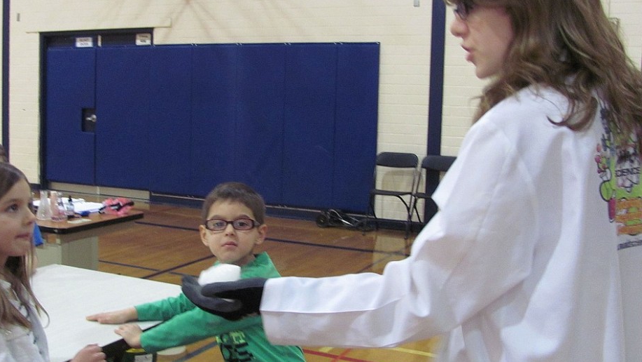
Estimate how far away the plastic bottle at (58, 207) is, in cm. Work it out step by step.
Endpoints: (56, 191), (59, 221)
True size ≈ 17.1 cm
Size in pixels = √((59 − 56)² + (221 − 191)²) = 30 px
Focal length ≈ 670 px
Depth = focal length × true size ÷ size in pixels = 670 × 17.1 ÷ 30 = 381.9 cm
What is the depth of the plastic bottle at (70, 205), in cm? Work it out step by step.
Endpoints: (69, 195), (72, 217)
True size ≈ 13.0 cm
Size in pixels = √((72 − 69)² + (217 − 195)²) = 22 px
Depth = focal length × true size ÷ size in pixels = 670 × 13.0 ÷ 22 = 395.9 cm
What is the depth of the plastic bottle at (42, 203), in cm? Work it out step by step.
Endpoints: (43, 190), (43, 220)
True size ≈ 16.9 cm
Size in pixels = 220 − 190 = 30 px
Depth = focal length × true size ÷ size in pixels = 670 × 16.9 ÷ 30 = 377.4 cm
